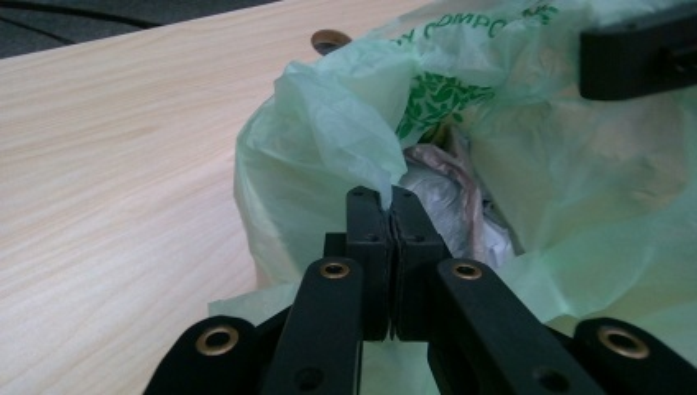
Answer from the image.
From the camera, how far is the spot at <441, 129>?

Estimated at 7.9 inches.

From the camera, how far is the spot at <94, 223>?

Estimated at 9.5 inches.

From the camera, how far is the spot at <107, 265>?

Estimated at 9.1 inches.

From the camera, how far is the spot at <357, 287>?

Estimated at 2.7 inches.

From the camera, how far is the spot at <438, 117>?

Estimated at 7.1 inches.

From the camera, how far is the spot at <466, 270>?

Estimated at 3.0 inches.

